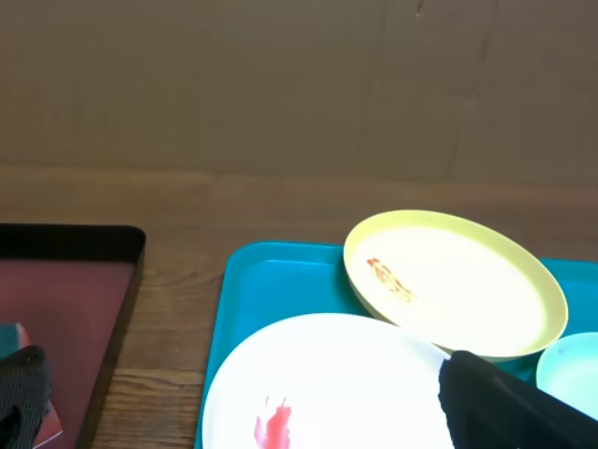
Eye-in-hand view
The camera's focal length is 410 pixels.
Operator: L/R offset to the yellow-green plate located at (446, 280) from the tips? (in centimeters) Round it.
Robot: right 19
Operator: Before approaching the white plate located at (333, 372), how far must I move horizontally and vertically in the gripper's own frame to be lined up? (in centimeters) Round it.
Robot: right 6, down 15
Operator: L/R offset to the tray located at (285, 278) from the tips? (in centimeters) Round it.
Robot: right 4
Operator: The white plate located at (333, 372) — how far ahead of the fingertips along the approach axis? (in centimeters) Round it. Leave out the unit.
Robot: 14
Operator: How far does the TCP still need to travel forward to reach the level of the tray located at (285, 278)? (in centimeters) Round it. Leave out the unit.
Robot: 26
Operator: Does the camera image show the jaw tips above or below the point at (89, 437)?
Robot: above
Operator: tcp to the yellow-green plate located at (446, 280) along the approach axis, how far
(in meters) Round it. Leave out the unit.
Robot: 0.26
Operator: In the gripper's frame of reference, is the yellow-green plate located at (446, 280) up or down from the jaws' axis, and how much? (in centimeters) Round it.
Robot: down 14
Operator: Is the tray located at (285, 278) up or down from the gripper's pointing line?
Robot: down
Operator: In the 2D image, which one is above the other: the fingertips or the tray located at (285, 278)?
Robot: the tray located at (285, 278)
